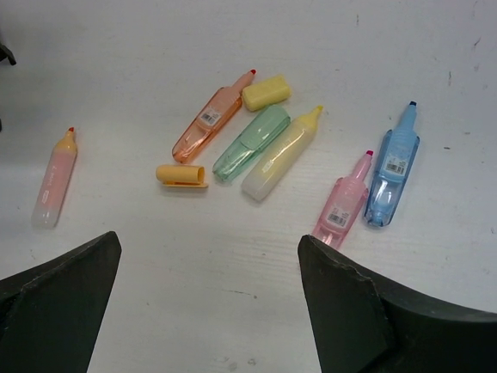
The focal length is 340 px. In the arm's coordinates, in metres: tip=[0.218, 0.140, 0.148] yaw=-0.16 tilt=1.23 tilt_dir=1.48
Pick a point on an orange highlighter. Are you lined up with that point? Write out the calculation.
Orange highlighter: at (226, 101)
Where the gripper would land if it went straight down: (246, 280)
Offset right in the image ≈ -0.013 m
Offset up in the image ≈ 0.162 m
Image right, in the arm's axes = (cos(yaw), sin(yaw)) = (cos(-0.16), sin(-0.16)) = (0.987, -0.159)
Image up, in the arm's axes = (-sin(yaw), cos(yaw)) = (0.159, 0.987)
Move = offset right * image right + offset up * image up = -0.013 * (0.987, -0.159) + 0.162 * (0.159, 0.987) = (0.013, 0.162) m
Goal = tip + move = (0.218, 0.140) + (0.013, 0.162) = (0.231, 0.302) m
Length of the move = sqrt(0.013^2 + 0.162^2) = 0.163 m
Lined up (within 0.02 m)? 0.163 >= 0.02, so no
